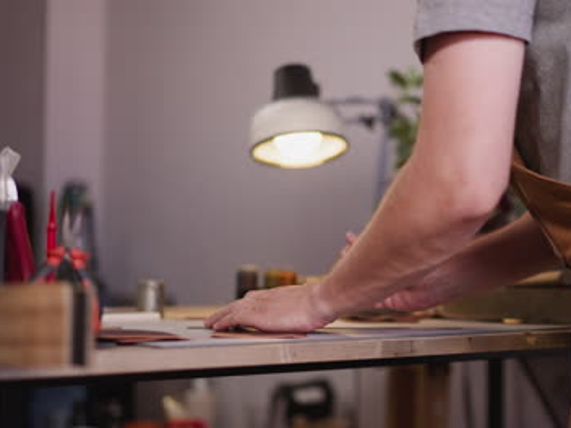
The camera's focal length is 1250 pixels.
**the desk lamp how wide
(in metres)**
approx. 0.16 m

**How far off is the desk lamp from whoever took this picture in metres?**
approx. 2.17 m

